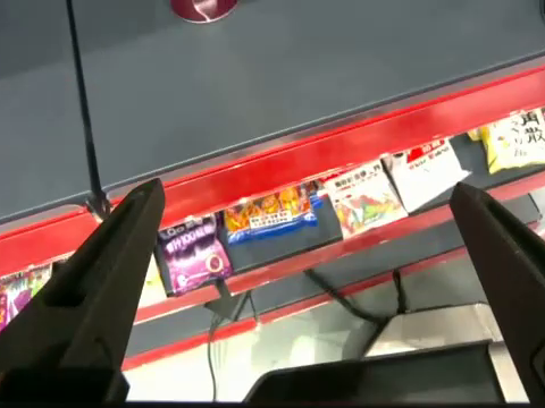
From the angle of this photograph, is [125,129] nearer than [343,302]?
Yes

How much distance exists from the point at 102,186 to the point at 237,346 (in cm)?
87.3

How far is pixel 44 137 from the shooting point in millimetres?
305

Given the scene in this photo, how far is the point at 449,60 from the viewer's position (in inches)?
11.35

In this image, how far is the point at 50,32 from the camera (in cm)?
34.5

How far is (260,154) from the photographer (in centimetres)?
27.8

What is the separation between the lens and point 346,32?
0.308 m

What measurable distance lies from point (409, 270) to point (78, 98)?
94.9cm

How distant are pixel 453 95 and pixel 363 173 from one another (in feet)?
1.292

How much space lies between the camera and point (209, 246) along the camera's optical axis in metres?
0.668

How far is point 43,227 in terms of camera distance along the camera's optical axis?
0.282m

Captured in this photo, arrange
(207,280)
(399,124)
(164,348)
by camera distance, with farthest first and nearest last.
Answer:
(164,348) > (207,280) > (399,124)

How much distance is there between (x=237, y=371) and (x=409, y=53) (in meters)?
0.971

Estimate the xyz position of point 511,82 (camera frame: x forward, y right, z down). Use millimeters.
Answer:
(279, 183, -93)

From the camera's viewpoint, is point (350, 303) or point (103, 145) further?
point (350, 303)

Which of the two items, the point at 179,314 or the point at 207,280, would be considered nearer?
the point at 207,280

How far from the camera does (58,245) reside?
0.963ft

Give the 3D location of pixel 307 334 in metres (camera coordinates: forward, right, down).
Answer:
(1.047, 0.101, 0.375)

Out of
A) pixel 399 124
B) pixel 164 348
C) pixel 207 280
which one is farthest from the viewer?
pixel 164 348

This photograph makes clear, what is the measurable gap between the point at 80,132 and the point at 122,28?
0.106m

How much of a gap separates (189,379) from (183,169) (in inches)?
36.84

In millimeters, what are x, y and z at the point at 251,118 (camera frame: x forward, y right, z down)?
(289, -15, -66)

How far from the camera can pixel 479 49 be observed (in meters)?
0.289
